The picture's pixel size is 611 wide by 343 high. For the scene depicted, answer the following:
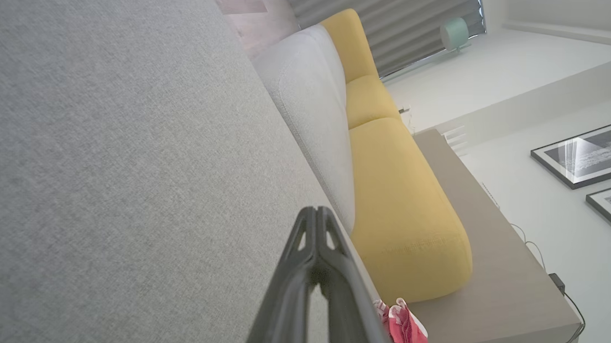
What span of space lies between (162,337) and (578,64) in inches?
107.96

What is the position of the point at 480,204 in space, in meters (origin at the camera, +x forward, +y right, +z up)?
(1.206, 0.809, -0.150)

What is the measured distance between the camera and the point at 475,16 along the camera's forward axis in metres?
3.31

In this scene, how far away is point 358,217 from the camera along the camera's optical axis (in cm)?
100.6

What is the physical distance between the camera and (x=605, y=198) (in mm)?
1191

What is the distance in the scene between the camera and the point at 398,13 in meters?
3.39

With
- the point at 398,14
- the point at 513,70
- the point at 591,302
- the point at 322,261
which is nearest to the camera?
the point at 322,261

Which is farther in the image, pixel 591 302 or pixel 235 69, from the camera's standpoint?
pixel 591 302

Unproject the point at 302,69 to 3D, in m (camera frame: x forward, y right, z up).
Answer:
(0.892, -0.010, 0.326)

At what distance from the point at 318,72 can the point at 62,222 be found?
109.5cm

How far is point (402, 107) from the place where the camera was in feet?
8.35

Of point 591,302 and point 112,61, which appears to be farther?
point 591,302

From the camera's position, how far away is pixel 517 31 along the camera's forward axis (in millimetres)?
2916

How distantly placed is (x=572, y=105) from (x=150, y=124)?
8.408 ft

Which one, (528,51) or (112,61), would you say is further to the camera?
(528,51)

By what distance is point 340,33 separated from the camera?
9.071ft

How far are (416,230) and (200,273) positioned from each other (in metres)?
0.79

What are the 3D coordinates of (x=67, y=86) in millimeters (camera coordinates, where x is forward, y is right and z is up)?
(160, -139, 50)

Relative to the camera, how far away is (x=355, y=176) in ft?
4.14

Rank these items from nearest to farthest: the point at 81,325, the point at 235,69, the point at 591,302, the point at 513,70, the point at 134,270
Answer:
the point at 81,325, the point at 134,270, the point at 235,69, the point at 591,302, the point at 513,70

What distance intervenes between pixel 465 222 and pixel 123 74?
1.30 meters

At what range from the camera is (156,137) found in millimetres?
204

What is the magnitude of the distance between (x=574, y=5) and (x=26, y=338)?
140.34 inches
